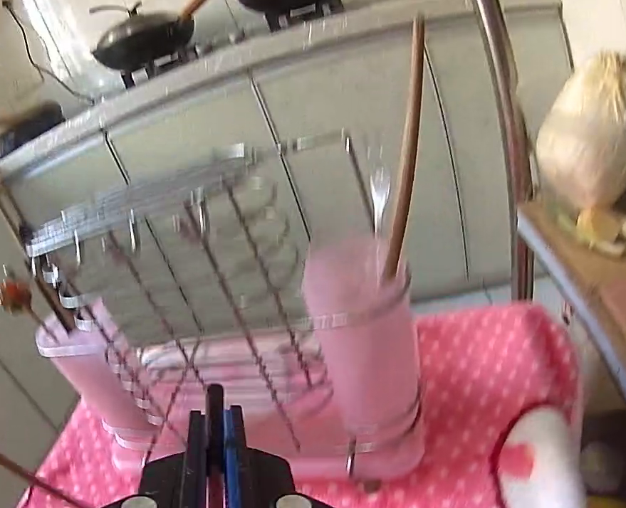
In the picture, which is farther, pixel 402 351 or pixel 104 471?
pixel 104 471

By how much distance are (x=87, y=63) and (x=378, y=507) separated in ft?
5.570

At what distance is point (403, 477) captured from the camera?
29.2cm

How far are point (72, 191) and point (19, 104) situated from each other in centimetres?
81.1

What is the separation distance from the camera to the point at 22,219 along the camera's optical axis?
1.091m

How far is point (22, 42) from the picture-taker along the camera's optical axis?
133.0 cm

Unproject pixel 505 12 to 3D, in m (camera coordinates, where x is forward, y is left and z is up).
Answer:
(0.835, -0.473, 0.557)

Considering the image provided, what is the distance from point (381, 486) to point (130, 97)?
0.974m

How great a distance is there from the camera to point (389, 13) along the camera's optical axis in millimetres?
849

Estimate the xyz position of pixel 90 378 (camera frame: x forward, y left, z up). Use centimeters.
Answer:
(29.2, 16.7, -9.3)

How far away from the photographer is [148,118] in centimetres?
97.4

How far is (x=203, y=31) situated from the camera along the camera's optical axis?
54.03 inches

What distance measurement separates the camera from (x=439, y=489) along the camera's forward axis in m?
0.274

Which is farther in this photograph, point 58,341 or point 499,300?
point 499,300

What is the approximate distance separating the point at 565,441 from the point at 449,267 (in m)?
0.929

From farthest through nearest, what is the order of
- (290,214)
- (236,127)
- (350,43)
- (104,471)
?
(290,214) → (236,127) → (350,43) → (104,471)

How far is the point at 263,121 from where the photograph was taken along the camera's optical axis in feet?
3.233

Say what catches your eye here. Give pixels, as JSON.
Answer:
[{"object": "thin dark chopstick", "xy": [215, 402]}]
